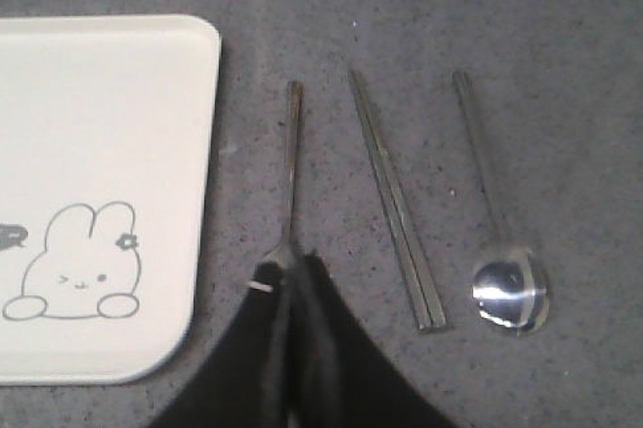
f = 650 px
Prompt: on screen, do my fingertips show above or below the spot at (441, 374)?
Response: above

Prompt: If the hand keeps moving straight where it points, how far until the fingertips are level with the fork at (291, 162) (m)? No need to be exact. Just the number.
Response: 0.26

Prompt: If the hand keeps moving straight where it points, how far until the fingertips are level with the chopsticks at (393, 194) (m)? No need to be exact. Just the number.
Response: 0.23

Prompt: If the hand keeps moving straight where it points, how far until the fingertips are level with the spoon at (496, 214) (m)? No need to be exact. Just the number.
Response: 0.22

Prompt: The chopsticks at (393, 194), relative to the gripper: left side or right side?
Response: right

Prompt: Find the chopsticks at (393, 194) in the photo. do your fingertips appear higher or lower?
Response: lower

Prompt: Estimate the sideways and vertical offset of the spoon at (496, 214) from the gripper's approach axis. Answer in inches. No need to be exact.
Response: right 4, down 4

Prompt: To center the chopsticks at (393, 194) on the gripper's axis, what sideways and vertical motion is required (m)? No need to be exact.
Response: right 0.06, down 0.09

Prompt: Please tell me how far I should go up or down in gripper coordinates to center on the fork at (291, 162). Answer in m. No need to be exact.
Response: down 0.08

